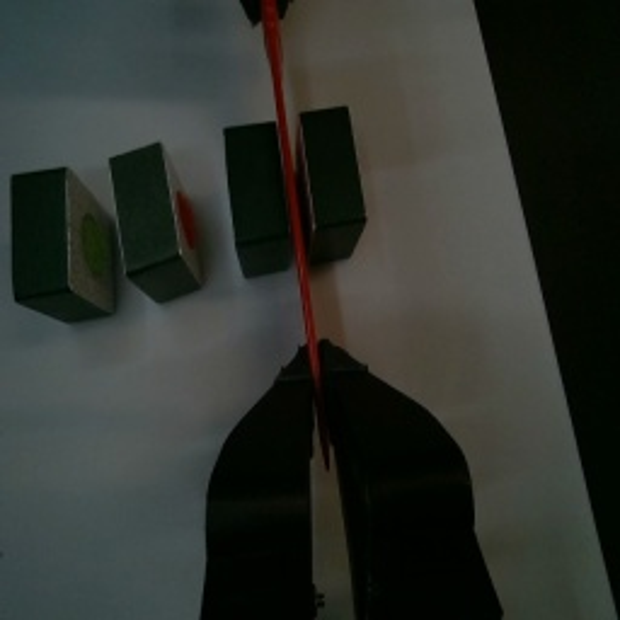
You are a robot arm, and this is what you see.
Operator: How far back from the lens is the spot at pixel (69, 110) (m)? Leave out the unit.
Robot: 0.171
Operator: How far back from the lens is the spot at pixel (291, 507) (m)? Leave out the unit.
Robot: 0.071
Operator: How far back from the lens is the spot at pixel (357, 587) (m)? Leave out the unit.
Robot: 0.102
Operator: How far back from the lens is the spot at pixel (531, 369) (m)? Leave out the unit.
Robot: 0.155
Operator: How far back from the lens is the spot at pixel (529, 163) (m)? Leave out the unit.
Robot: 0.172
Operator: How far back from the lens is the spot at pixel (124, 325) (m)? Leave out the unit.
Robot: 0.154
